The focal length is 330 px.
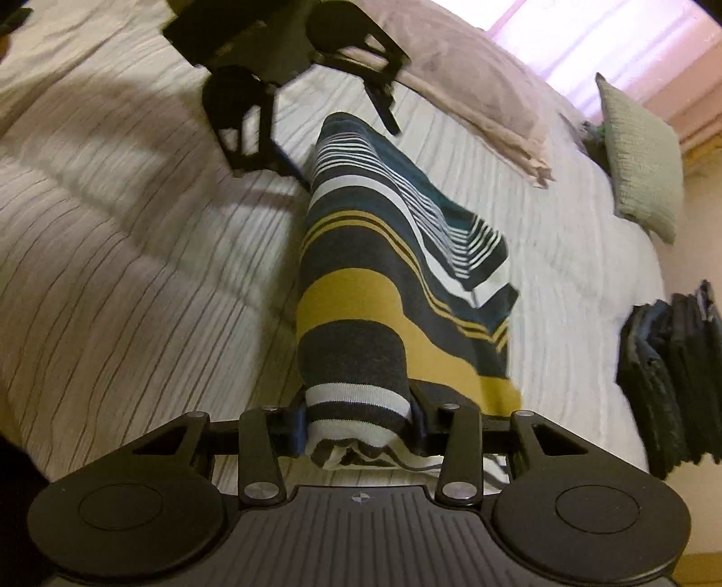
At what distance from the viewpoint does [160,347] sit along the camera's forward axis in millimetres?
173

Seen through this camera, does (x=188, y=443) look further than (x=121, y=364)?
No

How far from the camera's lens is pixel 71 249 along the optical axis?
0.16 m

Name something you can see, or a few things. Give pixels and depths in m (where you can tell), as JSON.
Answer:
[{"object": "striped garment", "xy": [357, 316]}, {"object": "beige pillow", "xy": [474, 90], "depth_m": 0.376}, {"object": "grey-green cushion", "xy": [641, 158]}, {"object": "bed", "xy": [113, 235]}]

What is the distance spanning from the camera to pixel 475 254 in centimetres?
28.8

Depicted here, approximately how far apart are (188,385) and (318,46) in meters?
0.20

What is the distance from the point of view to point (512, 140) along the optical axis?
39.7 cm

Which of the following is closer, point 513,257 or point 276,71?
point 276,71

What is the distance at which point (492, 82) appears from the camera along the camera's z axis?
1.233ft

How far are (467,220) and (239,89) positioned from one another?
235mm

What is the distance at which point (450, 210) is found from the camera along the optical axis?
0.965ft

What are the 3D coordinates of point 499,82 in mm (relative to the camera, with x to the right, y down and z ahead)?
(211, -337, 377)

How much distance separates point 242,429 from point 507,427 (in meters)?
0.07

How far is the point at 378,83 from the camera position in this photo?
15.2 cm

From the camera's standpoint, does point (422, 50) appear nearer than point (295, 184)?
No

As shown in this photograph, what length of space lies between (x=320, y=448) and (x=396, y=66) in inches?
7.24

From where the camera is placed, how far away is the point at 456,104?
0.38 metres

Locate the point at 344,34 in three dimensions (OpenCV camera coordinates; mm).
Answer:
(-6, -134, 121)
